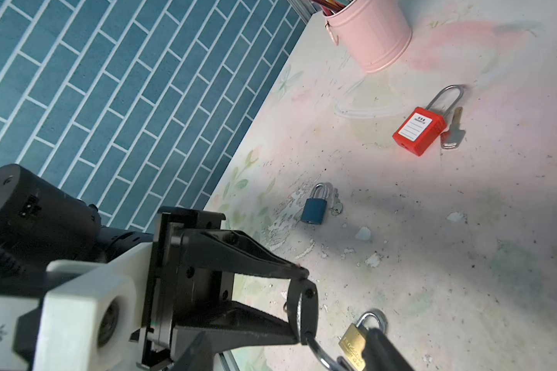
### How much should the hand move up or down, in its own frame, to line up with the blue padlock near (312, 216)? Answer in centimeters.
down by 11.5 cm

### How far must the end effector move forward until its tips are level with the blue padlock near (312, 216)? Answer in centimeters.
27.0 cm

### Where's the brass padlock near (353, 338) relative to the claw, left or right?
right

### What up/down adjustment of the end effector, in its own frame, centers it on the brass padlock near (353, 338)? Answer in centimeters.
down by 16.2 cm

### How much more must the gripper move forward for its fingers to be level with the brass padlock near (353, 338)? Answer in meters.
0.118 m

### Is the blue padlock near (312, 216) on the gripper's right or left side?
right

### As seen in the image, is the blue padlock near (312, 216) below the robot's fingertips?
no

